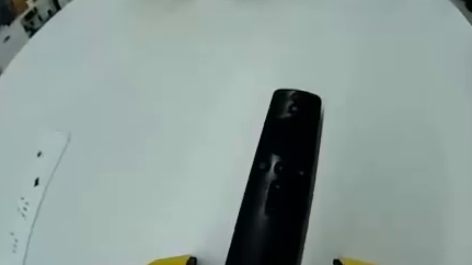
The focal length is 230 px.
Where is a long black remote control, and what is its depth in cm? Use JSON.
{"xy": [264, 255], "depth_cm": 11.6}
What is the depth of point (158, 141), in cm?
16.5
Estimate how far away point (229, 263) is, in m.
0.12
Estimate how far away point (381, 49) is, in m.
0.23
